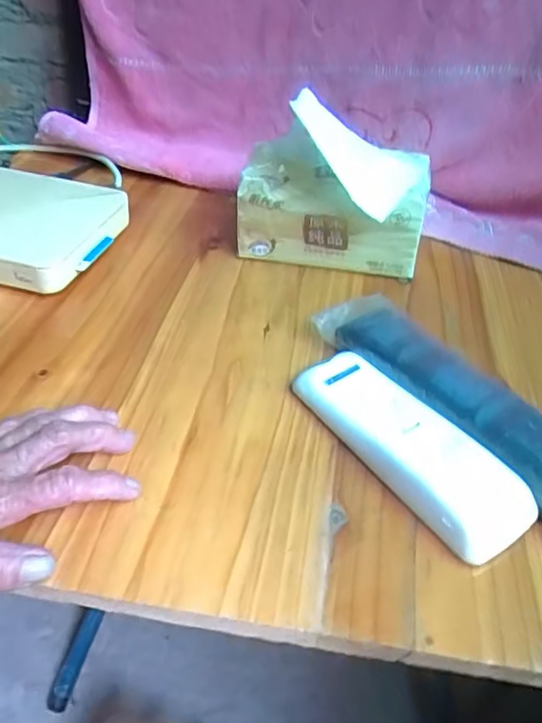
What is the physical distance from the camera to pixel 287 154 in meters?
0.470

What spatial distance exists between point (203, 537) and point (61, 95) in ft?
2.344

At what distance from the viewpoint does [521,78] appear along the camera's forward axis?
1.593 ft

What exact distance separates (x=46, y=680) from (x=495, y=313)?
728 mm

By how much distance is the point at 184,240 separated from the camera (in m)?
0.532

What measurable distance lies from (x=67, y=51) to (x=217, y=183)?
1.135 feet

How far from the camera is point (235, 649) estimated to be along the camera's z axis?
799 mm

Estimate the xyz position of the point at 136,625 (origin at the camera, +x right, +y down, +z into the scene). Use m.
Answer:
(-0.193, 0.378, 0.811)

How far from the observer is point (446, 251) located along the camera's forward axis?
1.708 feet

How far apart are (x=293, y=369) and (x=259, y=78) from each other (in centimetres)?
36.3

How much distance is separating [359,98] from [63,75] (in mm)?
457

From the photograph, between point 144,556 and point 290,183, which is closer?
point 144,556

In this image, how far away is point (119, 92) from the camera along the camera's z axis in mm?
664

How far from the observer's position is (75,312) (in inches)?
17.31

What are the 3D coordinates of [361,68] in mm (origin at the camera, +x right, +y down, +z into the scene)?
(87, -280, 542)

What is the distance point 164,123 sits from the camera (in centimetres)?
67.1

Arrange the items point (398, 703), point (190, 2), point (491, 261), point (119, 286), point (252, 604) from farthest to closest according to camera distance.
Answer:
point (398, 703) → point (190, 2) → point (491, 261) → point (119, 286) → point (252, 604)

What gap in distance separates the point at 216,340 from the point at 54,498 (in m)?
0.174

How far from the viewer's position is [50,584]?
269mm

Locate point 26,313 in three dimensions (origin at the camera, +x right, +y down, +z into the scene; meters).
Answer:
(-0.187, -0.037, 0.431)

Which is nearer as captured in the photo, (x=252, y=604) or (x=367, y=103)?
(x=252, y=604)

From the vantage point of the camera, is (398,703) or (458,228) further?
(398,703)

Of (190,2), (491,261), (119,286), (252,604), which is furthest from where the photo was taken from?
(190,2)
